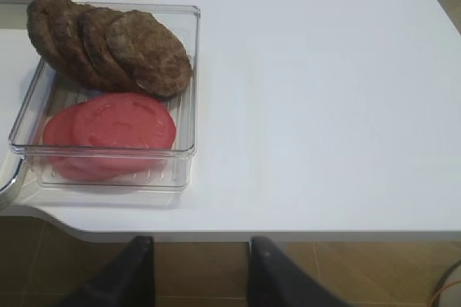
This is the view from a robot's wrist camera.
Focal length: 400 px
Give me the depth of the brown meat patty at pixel [64, 28]. [cm]
It's about 33.2 centimeters away.

The brown meat patty at pixel [64, 28]: left or right of the hand?
Left, no doubt.

How much up or down, in gripper terms, separates the jaws' aim from the brown meat patty at pixel [64, 28], in cm?
Move 6.5 centimeters up.

